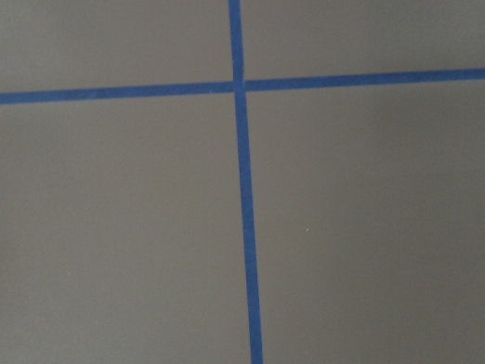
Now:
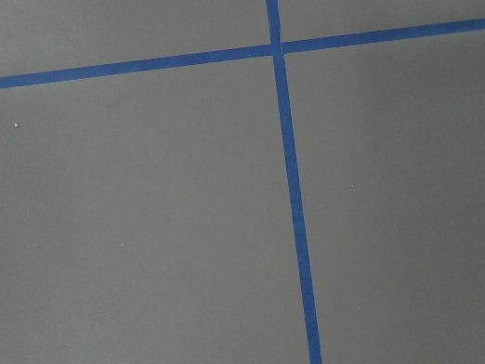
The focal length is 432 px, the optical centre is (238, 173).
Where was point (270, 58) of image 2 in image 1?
[232, 94]
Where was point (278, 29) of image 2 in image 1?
[241, 67]
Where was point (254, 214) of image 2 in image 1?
[205, 254]
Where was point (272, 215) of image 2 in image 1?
[224, 256]
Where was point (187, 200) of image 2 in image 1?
[137, 234]
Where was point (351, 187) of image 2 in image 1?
[305, 232]
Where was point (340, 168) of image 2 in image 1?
[295, 212]
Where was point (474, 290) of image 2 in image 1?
[422, 344]
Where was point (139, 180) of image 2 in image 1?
[90, 211]
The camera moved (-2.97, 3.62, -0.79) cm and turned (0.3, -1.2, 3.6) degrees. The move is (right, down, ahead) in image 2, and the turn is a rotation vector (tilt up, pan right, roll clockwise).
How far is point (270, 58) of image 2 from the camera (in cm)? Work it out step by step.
In image 1: (232, 94)
Lens distortion: small
Without the rotation = (232, 94) rotated by (-0.3, 1.2, -3.6) degrees = (236, 97)
Shift in y = 97 - 58 = 39 px
Pixels from centre = 97 - 173 = -76 px
Depth = (focal length * move down - pixels from centre * move ahead) / shift = (432 * 3.62 - (-76) * (-0.79)) / 39 = (1563.84 - 60.04) / 39 = 1503.8 / 39 = 38.6 cm
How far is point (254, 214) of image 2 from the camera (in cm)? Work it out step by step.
In image 1: (205, 254)
Lens distortion: small
Without the rotation = (205, 254) rotated by (-0.3, 1.2, -3.6) degrees = (219, 258)
Shift in y = 258 - 214 = 44 px
Pixels from centre = 258 - 173 = 85 px
Depth = (focal length * move down - pixels from centre * move ahead) / shift = (432 * 3.62 - 85 * (-0.79)) / 44 = (1563.84 - (-67.15)) / 44 = 1630.99 / 44 = 37.1 cm
